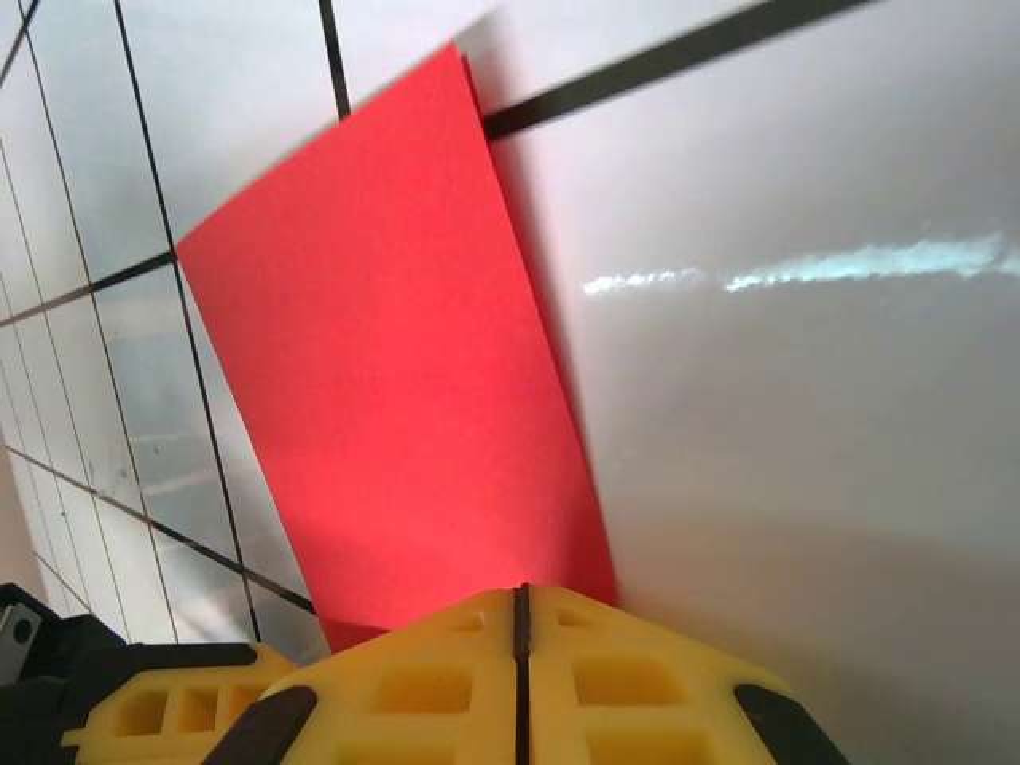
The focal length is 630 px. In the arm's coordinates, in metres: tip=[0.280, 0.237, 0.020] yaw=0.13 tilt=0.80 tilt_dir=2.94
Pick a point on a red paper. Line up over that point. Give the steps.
Red paper: at (359, 279)
Where the gripper would land: (565, 595)
Error right in the image: about -0.043 m
Error up in the image: about 0.048 m
Image right, in the arm's axes = (cos(yaw), sin(yaw)) = (cos(0.13), sin(0.13)) = (0.992, 0.130)
Image up, in the arm's axes = (-sin(yaw), cos(yaw)) = (-0.130, 0.992)
Move = error right * image right + error up * image up = -0.043 * (0.992, 0.130) + 0.048 * (-0.130, 0.992) = (-0.049, 0.042) m
New position = tip + move = (0.280, 0.237) + (-0.049, 0.042) = (0.231, 0.279) m
Distance to move = sqrt((-0.049)^2 + 0.042^2) = 0.065 m
Lined up to begin with (within 0.02 m)? 0.065 >= 0.02, so no
